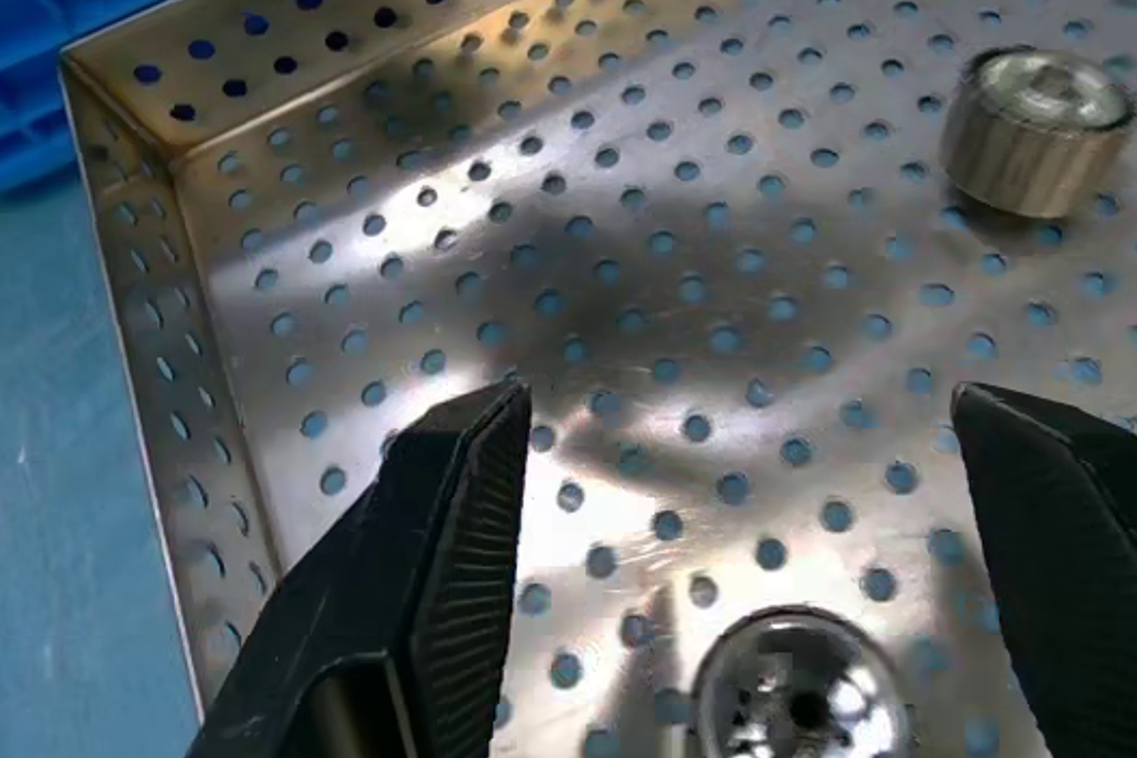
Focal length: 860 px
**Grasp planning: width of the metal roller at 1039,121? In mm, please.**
Around 32 mm

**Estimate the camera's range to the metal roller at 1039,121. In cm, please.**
Around 16.1 cm

